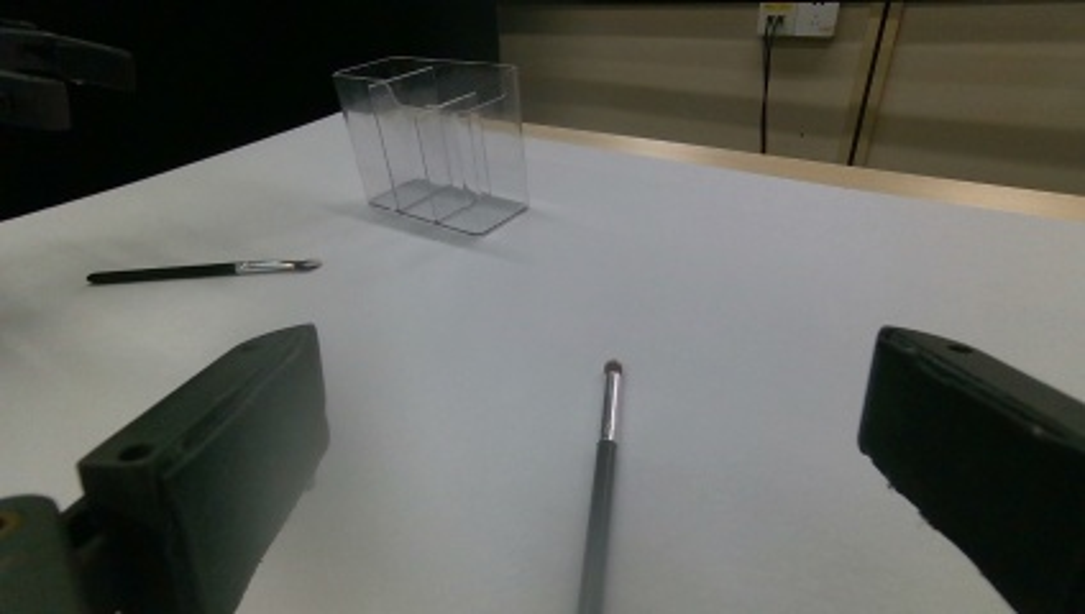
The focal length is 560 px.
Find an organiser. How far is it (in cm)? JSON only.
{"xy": [449, 111], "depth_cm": 33.7}
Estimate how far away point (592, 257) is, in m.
0.35
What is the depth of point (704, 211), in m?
0.39
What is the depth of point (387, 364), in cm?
27.5
